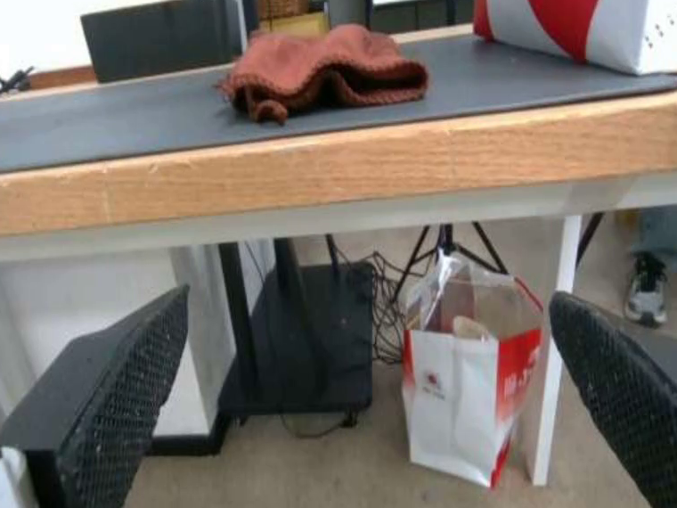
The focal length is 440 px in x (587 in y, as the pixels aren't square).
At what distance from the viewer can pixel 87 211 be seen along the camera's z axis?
210 mm

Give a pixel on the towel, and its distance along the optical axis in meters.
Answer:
[330,69], 0.227 meters

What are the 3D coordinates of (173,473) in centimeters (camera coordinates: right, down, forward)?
(-42.7, 42.6, 109.3)

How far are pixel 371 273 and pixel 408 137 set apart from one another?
137.5cm

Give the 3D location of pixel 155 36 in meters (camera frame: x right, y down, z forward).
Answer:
(-0.281, -0.250, 0.672)

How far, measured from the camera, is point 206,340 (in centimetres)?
113.2

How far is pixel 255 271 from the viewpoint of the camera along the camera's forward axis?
4.939ft

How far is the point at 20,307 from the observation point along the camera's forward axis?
1015mm

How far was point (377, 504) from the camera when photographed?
0.957 meters

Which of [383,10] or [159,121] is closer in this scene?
[159,121]

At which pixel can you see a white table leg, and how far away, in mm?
(551,396), 905 mm

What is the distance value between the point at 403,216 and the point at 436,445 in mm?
880

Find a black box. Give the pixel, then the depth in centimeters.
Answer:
[160,34], 67.1 centimeters

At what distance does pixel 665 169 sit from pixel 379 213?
0.120 m

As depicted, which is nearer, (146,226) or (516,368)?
(146,226)

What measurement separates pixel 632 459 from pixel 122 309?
108.4 cm

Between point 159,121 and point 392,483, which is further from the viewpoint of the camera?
point 392,483

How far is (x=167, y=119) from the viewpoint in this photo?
286 millimetres

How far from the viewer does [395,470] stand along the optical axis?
101.9 centimetres

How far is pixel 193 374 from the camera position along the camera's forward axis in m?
1.065
